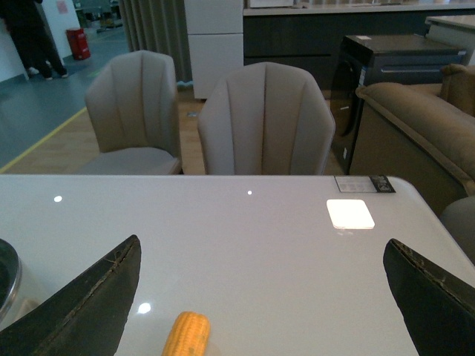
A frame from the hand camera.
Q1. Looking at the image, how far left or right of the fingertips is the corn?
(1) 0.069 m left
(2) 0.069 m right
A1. (1)

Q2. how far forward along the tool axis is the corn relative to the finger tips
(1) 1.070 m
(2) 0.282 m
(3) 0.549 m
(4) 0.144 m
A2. (4)

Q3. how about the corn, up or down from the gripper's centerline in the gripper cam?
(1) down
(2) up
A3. (1)

